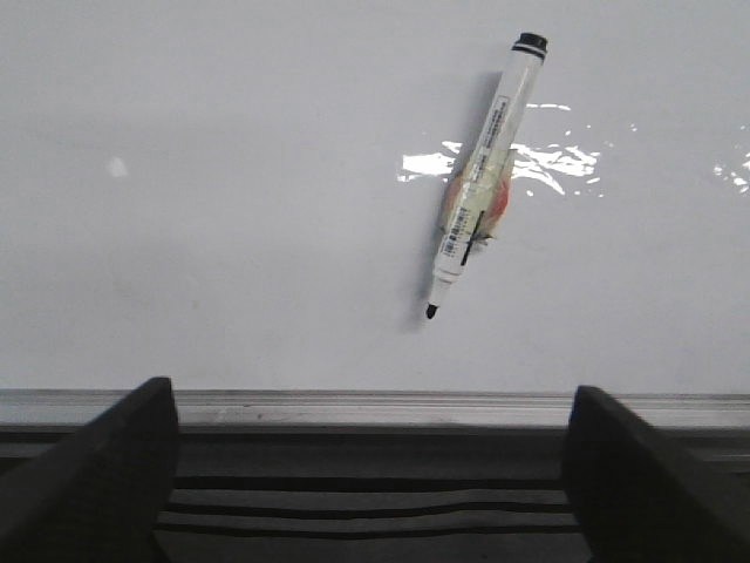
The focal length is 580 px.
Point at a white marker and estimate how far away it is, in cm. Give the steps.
Pixel: (481, 196)
Opposite edges: (429, 303), (547, 41)
Apparent size = sqrt((547 - 429)^2 + (303 - 41)^2) = 287 px
True size: about 13.0 cm
Distance from the camera = focal length * true size / apparent size = 580 * 13.0 / 287 = 26.3 cm
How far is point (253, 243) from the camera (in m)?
0.29
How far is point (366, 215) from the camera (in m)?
0.29
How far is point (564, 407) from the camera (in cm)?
31.1
